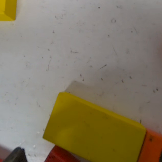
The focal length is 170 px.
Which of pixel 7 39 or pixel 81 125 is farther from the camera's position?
pixel 7 39

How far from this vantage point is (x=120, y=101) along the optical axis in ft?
0.414

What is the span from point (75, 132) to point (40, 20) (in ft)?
0.272

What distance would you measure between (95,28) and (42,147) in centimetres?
9.1

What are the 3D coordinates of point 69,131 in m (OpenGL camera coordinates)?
(-0.007, -0.030, -0.117)

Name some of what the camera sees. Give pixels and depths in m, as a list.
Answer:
- small yellow block (93, 135): 0.115 m

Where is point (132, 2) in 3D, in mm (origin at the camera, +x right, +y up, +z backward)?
(40, 57, -125)

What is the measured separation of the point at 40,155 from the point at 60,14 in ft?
0.327

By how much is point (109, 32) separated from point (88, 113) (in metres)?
0.058

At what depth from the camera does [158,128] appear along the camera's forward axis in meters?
0.122

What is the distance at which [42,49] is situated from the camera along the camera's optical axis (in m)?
0.134

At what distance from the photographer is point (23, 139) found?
0.136 metres

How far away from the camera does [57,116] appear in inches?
4.65

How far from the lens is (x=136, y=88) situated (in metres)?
0.124

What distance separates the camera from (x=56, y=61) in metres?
0.133

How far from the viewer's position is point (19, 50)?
13.7 cm
